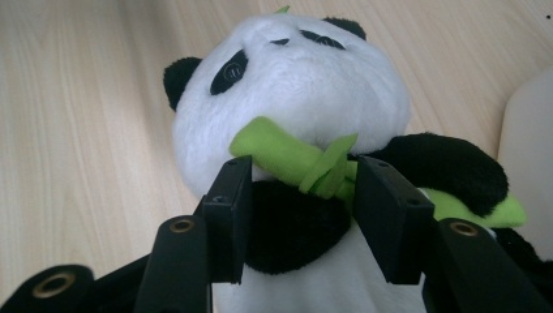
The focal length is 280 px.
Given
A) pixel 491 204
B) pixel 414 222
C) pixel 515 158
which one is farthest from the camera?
pixel 515 158

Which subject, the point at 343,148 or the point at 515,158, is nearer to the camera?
the point at 343,148

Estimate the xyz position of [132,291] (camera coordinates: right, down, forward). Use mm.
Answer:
(-30, 28, 58)

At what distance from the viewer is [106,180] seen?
8.45 inches

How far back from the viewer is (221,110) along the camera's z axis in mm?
111

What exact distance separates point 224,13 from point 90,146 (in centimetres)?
16.5

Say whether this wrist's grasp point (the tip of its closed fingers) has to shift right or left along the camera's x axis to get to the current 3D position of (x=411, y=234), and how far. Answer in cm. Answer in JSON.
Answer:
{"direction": "right", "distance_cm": 2.4}

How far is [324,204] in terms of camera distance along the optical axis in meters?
0.10

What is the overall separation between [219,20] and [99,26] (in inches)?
4.23

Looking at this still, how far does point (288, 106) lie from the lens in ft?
0.31

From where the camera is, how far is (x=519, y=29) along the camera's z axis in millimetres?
271

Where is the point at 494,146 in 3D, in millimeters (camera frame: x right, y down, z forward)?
(182, -8, 234)

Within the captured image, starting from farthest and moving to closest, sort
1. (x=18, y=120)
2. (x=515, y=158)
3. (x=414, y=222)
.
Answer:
(x=18, y=120)
(x=515, y=158)
(x=414, y=222)

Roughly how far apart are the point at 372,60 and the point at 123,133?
19.4cm

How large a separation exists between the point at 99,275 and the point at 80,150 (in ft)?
0.32

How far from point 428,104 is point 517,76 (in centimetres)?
9.2

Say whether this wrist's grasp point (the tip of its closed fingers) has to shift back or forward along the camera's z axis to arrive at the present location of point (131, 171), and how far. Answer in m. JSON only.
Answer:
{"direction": "forward", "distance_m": 0.105}

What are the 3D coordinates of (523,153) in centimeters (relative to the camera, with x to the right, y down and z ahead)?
(17.4, -0.2, 19.8)

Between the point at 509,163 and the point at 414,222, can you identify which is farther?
the point at 509,163

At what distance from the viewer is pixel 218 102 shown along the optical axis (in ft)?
0.38

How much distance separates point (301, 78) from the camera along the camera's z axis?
0.10 m

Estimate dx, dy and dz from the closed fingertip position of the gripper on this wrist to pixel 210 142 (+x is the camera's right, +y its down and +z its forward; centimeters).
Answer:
(-3.5, -1.2, 0.2)

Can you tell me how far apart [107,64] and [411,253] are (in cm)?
27.0

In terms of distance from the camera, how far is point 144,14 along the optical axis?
0.26 m

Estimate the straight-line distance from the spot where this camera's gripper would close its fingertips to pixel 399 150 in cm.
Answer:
4.1

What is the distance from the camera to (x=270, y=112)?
0.319 feet

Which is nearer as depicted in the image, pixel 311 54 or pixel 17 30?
pixel 311 54
